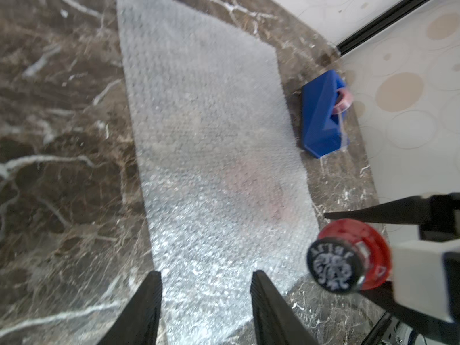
| gap fingertips the bubble wrap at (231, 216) | 166 millimetres. |
